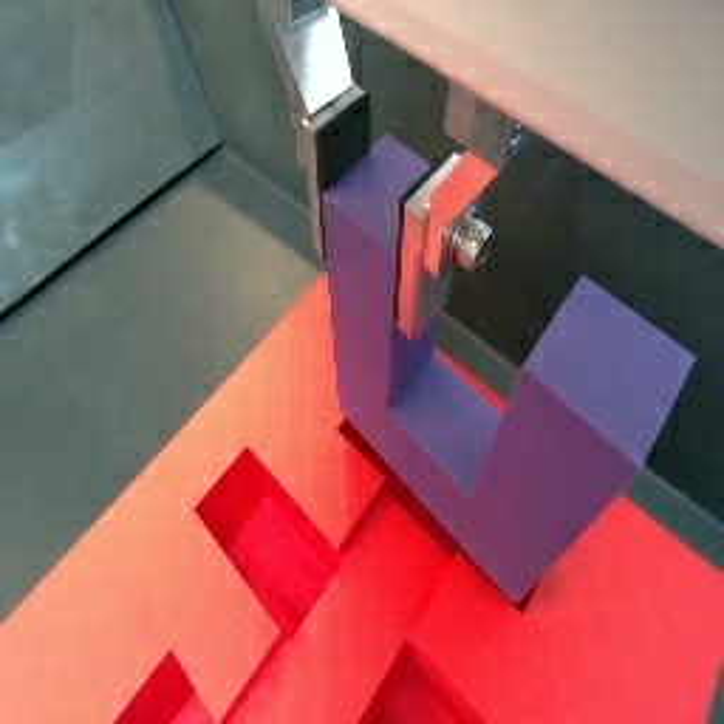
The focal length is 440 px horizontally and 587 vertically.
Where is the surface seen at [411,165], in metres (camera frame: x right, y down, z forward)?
(0.018, -0.047, 0.140)

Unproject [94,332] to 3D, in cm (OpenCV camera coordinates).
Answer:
(-19.8, -1.7, 33.4)

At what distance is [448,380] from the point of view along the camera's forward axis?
0.184 metres

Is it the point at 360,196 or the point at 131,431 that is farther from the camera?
the point at 131,431

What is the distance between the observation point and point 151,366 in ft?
1.038

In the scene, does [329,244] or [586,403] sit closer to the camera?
[586,403]

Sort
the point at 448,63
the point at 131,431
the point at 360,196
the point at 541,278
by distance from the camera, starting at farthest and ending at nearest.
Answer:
the point at 131,431 > the point at 541,278 > the point at 360,196 > the point at 448,63

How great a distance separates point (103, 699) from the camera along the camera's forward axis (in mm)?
173

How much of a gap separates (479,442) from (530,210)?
0.138m

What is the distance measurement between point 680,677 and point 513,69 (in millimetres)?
185

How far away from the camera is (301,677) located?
181 mm

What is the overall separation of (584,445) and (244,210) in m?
0.344

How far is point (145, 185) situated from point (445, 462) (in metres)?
0.354

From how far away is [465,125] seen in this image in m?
0.109

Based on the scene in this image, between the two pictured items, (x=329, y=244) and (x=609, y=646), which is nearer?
(x=329, y=244)

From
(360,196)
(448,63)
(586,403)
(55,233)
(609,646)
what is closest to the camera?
(448,63)

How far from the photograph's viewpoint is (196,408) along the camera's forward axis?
0.298m

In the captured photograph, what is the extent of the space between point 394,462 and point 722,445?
0.591 ft

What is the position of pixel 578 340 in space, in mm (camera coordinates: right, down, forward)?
(56, -4, 109)

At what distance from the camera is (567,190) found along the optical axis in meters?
0.243

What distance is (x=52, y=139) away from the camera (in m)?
0.366

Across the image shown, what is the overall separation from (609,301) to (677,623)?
12.4cm

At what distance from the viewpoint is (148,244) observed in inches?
14.81
